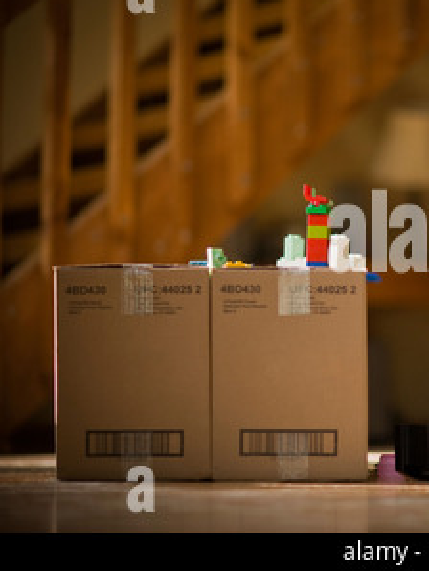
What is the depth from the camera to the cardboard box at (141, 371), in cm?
511.9
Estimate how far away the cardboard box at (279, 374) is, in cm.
512.2
